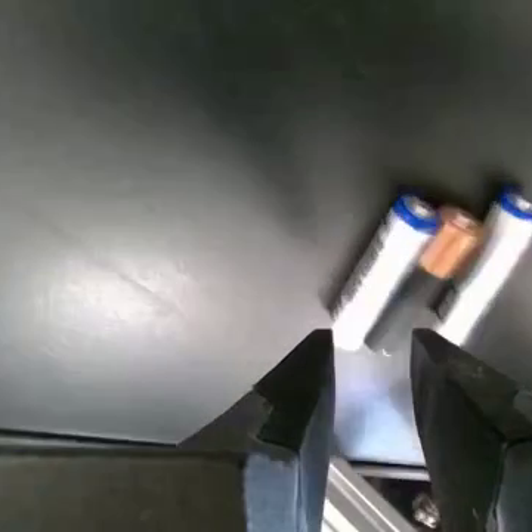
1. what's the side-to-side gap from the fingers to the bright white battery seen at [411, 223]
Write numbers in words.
right: eight millimetres
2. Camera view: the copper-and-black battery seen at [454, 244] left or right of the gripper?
right
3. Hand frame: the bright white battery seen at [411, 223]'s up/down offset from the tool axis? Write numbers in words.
up: thirty-one millimetres
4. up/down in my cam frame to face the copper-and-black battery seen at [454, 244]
up
